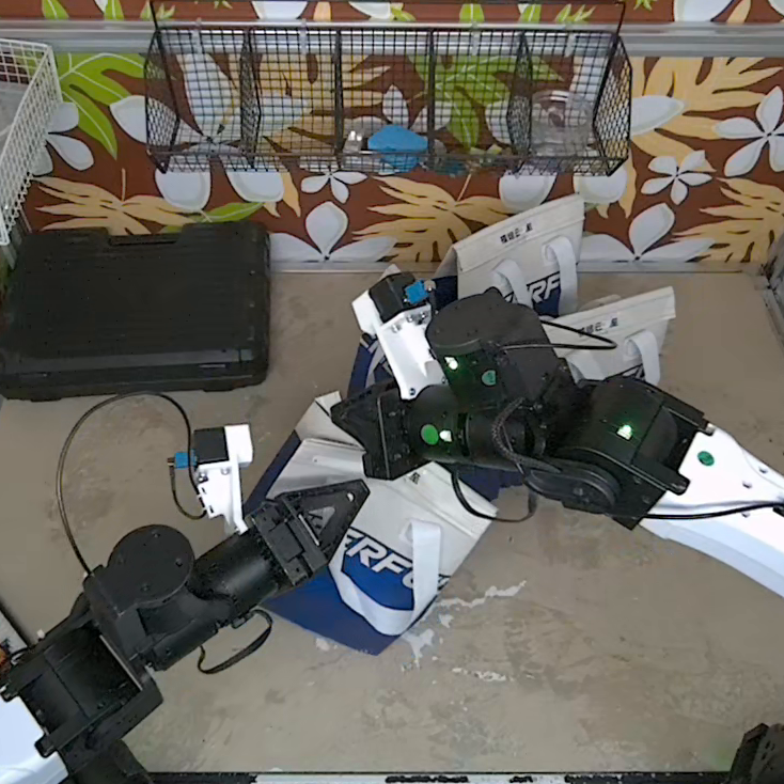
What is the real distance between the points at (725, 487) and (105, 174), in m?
0.953
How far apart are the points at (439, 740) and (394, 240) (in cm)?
72.2
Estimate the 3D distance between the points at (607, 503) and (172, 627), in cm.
30.4
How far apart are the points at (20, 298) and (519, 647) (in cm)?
80.2
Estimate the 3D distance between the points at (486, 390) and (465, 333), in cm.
4.0
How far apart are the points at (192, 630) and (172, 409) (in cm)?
16.7
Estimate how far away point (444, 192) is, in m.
1.162
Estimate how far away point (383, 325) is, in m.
0.587
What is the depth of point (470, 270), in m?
0.903
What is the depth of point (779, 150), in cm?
110.3
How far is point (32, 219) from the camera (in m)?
1.202
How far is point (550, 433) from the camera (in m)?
0.500
